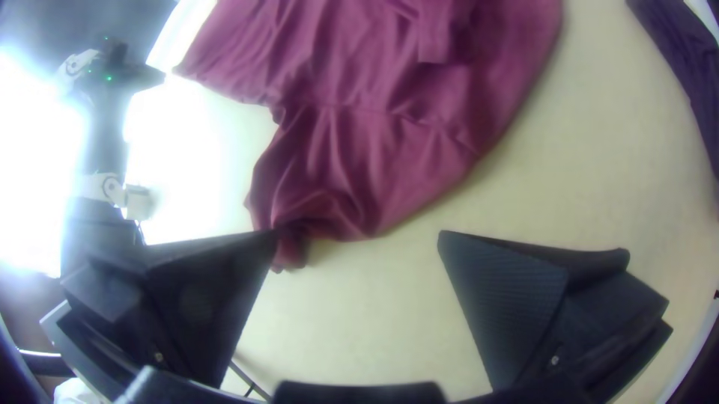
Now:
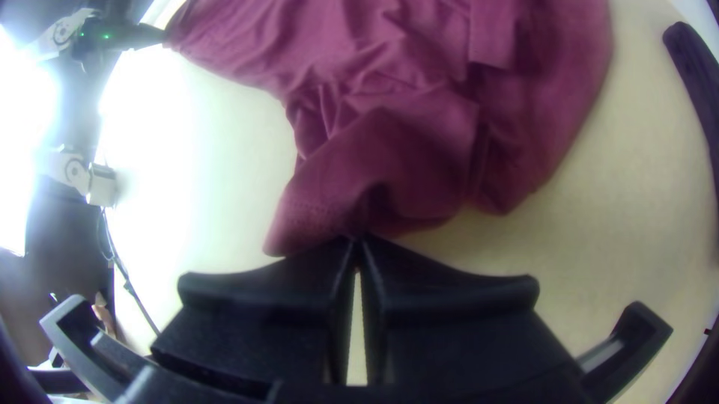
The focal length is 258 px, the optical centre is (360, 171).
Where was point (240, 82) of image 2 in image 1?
[251, 101]
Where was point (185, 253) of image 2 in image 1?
hidden
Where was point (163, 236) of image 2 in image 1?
[198, 235]
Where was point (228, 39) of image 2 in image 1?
[237, 65]
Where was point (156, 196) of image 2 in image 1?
[189, 202]
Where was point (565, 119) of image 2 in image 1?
[509, 94]
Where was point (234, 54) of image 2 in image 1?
[243, 79]
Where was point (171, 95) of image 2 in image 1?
[193, 117]
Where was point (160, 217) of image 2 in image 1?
[194, 219]
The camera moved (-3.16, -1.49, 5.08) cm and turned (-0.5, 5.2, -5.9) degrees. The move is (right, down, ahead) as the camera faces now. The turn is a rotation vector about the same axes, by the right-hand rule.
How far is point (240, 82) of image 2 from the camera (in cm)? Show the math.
Same point in image 1: (251, 101)
Lens distortion: too large to triangulate
Depth by eye ≈ 22.8 cm
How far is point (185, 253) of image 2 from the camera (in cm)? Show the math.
Same point in image 1: hidden, so can't triangulate
Depth by eye ≈ 21.4 cm
